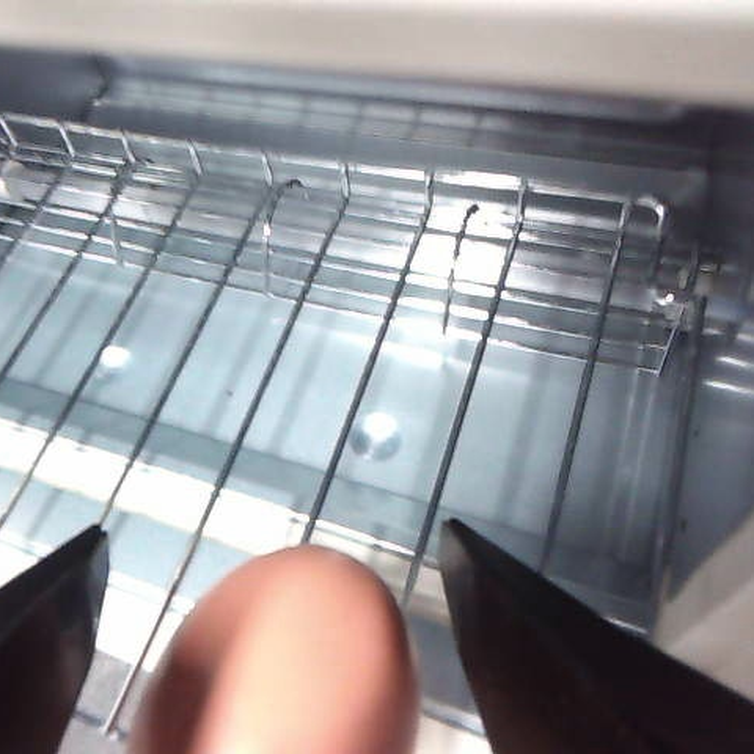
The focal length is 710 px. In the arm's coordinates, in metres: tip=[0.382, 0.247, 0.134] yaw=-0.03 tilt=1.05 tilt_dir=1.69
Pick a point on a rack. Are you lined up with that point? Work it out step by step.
Rack: pixel (506, 263)
Where the gripper would land if lowered vertically: (278, 544)
Error right in the image ≈ 0.062 m
Error up in the image ≈ 0.122 m
Image right, in the arm's axes = (cos(yaw), sin(yaw)) = (cos(-0.03), sin(-0.03)) = (1.000, -0.030)
Image up, in the arm's axes = (-sin(yaw), cos(yaw)) = (0.030, 1.000)
Move = error right · image right + error up · image up = 0.062 · (1.000, -0.030) + 0.122 · (0.030, 1.000) = (0.066, 0.120) m
Goal = tip + move = (0.382, 0.247) + (0.066, 0.120) = (0.448, 0.367) m
Length of the move = √(0.066² + 0.120²) = 0.137 m
Lined up (within 0.02 m)? 0.137 ≥ 0.02, so no
